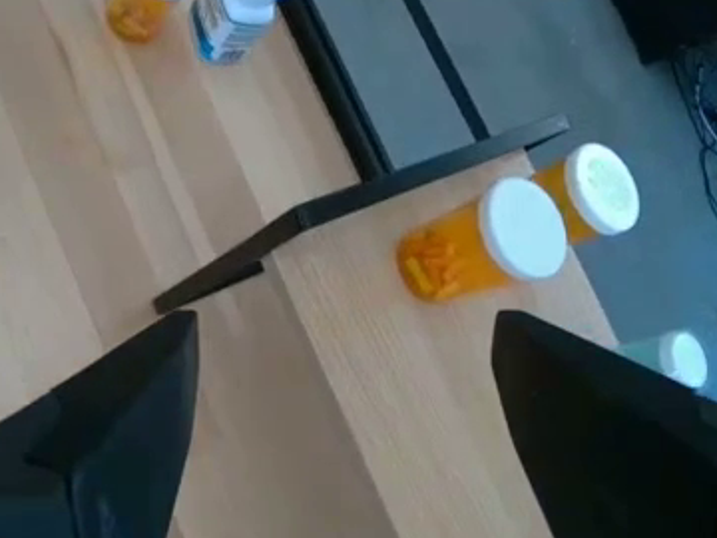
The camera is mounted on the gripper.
Kindly provide the distance between the surface at <568, 413> and the surface at <700, 481>.
Answer:
approx. 21 mm
Give the depth of the surface at <38, 84> relative to the camera.
Answer:
approx. 389 mm
Tell me the distance between the camera and the surface at <694, 130>.
Answer:
approx. 2751 mm
how far is it the surface at <694, 130> to the surface at <353, 425>
Answer:
approx. 2880 mm
